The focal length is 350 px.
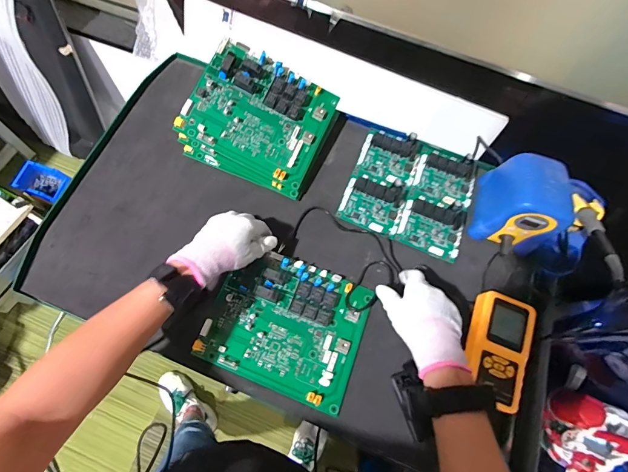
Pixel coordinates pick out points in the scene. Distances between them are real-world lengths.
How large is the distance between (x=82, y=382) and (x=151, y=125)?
1.365 ft

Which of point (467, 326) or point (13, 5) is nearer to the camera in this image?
point (467, 326)

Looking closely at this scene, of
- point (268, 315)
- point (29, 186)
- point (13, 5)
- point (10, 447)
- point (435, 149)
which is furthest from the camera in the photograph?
point (29, 186)

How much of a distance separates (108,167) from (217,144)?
0.184 meters

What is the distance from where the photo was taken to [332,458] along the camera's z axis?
113.5cm

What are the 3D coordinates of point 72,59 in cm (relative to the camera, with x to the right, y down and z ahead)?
(-77.9, -56.9, 106.5)

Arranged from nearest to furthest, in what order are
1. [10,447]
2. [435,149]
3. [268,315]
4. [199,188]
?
1. [10,447]
2. [268,315]
3. [199,188]
4. [435,149]

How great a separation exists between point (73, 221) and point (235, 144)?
0.267 meters

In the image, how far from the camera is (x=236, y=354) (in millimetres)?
456

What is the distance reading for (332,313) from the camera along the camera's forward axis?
494mm

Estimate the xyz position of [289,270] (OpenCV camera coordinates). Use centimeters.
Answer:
(-3.7, 4.9, 50.8)

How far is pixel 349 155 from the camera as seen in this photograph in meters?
0.586

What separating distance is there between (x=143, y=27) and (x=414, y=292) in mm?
963

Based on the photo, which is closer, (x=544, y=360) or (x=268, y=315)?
(x=268, y=315)

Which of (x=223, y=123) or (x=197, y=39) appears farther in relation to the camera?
(x=197, y=39)

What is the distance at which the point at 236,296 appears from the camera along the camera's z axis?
0.480m

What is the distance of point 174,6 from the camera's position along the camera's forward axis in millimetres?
862

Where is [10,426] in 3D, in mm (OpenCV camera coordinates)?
(-227, 142, 241)

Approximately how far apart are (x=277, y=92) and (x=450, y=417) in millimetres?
467

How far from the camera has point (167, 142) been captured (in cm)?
54.8

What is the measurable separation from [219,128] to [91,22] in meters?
0.943

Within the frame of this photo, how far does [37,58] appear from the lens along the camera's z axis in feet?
3.425

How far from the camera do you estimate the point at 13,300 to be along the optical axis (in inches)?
39.65
